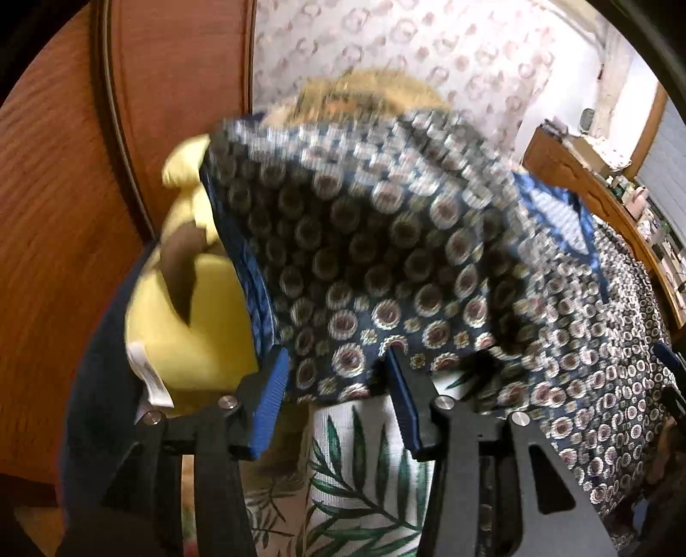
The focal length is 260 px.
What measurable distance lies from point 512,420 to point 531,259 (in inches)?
3.51

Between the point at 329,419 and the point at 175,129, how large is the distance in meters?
0.70

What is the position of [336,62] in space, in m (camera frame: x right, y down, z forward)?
(0.006, -1.541, 1.318)

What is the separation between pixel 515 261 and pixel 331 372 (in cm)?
10.5

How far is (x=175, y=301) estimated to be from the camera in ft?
0.72

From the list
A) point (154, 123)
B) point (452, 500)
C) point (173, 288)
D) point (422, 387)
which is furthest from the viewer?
point (154, 123)

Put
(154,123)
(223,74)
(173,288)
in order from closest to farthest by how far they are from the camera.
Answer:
(173,288)
(154,123)
(223,74)

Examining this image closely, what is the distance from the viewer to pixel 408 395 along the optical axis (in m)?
0.08

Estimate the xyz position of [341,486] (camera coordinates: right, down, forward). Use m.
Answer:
(0.003, 0.090, 0.095)

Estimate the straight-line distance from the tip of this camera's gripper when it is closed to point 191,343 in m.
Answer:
0.18

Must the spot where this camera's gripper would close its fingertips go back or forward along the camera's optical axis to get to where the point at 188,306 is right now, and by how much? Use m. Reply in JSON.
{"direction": "forward", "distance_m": 0.095}

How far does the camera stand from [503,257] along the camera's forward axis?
11.1 centimetres

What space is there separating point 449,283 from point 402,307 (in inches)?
1.03

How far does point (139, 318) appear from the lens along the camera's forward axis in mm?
220

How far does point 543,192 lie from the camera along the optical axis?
0.996 feet

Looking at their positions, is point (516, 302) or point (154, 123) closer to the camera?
point (516, 302)

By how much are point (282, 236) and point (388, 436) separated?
112mm

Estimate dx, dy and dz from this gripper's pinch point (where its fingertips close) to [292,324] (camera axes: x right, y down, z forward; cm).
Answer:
(-2.2, -1.6, 0.1)

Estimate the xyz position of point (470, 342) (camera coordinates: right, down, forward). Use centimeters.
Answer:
(6.7, 2.7, 11.8)

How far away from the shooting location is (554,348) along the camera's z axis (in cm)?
11.3

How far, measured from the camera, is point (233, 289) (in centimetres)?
24.4

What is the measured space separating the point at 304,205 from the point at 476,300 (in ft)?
0.32

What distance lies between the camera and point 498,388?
0.372 feet

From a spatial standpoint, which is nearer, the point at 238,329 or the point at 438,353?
the point at 438,353

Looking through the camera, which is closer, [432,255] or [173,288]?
[432,255]

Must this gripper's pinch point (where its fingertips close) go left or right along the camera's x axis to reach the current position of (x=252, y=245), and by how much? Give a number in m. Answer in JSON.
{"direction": "left", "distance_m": 0.045}

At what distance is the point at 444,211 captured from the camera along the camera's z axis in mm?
113
